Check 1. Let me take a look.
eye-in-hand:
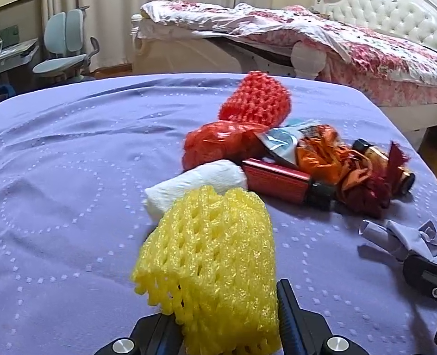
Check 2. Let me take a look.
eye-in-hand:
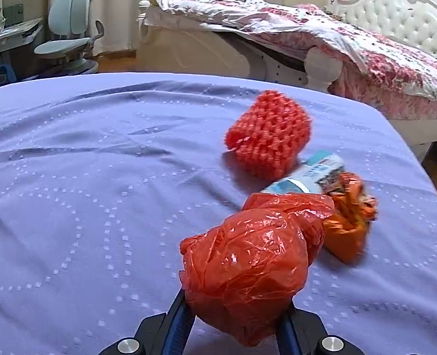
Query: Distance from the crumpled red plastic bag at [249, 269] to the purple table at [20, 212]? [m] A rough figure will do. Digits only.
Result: 0.19
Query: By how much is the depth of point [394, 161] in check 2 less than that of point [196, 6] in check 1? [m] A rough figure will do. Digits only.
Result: 1.55
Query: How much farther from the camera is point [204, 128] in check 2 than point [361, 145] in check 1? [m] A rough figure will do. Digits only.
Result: 0.05
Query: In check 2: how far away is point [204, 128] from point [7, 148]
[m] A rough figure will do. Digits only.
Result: 0.22
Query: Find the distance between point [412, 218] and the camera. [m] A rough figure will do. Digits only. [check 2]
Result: 0.21
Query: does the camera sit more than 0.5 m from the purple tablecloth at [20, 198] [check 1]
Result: No
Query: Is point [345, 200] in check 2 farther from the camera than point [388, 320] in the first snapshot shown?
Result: Yes
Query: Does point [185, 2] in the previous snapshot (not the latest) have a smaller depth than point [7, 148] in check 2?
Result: No
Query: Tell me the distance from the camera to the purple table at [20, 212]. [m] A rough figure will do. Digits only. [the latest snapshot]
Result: 0.18
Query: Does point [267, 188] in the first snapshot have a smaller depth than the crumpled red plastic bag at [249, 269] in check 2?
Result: No
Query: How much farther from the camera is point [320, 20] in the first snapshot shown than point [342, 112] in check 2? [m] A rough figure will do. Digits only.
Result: 1.64
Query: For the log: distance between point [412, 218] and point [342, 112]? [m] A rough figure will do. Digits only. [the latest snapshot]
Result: 0.21
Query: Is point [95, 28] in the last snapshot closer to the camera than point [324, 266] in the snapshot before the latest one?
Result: No
